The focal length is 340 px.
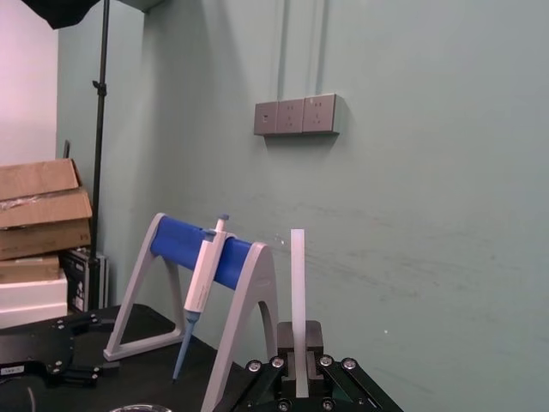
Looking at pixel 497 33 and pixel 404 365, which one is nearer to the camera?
pixel 497 33

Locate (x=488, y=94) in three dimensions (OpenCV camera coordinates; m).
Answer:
(0.376, -0.208, 0.597)

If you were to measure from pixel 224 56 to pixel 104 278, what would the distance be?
3.922 ft

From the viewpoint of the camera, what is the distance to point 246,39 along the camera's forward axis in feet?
3.319

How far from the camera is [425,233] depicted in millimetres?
670

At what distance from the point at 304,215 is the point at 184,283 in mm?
598

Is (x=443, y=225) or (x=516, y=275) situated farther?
(x=443, y=225)

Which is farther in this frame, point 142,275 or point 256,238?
point 256,238

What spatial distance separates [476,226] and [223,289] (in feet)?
2.458

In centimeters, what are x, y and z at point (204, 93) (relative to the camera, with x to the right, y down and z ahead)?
(-25.1, -40.2, 115.2)

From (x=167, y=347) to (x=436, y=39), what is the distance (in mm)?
815

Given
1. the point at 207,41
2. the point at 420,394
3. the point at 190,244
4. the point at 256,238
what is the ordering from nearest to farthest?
1. the point at 190,244
2. the point at 420,394
3. the point at 256,238
4. the point at 207,41

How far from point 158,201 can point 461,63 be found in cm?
113.3

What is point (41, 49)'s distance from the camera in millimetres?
2166

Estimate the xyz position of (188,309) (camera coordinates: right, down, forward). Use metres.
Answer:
(-0.126, 0.138, 0.474)

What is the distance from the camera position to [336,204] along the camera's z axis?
0.806 meters

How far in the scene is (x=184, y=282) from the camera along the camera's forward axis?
1.224m

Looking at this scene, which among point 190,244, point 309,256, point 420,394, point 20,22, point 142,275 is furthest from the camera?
point 20,22

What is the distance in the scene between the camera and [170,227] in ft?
2.020

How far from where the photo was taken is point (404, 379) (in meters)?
0.700

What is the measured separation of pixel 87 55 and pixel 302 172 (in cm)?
174.4

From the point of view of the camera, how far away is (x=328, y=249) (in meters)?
0.822

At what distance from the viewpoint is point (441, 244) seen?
650 millimetres
